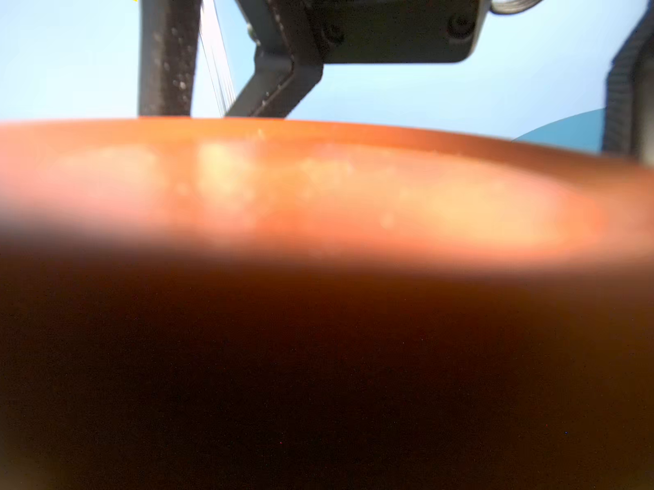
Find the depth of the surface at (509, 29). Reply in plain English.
The camera is 20 inches from the surface at (509, 29).
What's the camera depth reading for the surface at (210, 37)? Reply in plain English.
24 inches or so.
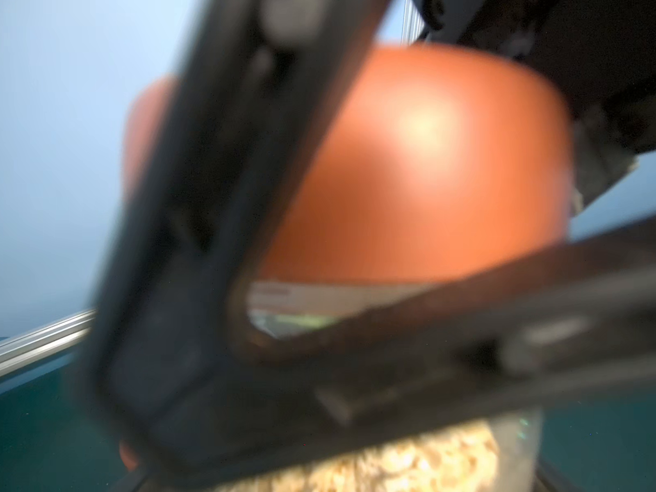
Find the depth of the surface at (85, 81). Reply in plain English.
The camera is 14 inches from the surface at (85, 81).
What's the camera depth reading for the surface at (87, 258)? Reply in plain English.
16 inches or so.
